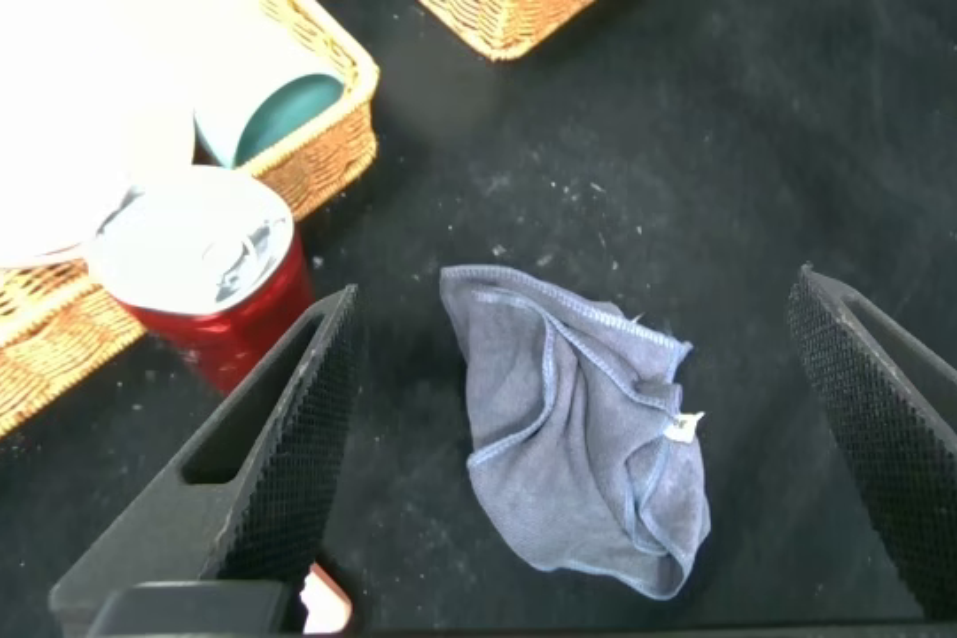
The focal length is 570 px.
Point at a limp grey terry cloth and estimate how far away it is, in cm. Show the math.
Position in the image: (587, 484)
Edges: (562, 290), (594, 574)
Apparent size = sqrt((594 - 562)^2 + (574 - 290)^2) = 286 px
True size ≈ 15.3 cm
Distance = focal length * true size / apparent size = 570 * 15.3 / 286 = 30.5 cm
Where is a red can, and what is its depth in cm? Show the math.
Position in the image: (197, 259)
Edges: (148, 329), (271, 192)
Apparent size = sqrt((271 - 148)^2 + (329 - 192)^2) = 184 px
True size ≈ 5.7 cm
Distance = focal length * true size / apparent size = 570 * 5.7 / 184 = 17.7 cm
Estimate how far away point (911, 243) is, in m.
0.45
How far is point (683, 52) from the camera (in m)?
0.46
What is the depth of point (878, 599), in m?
0.34
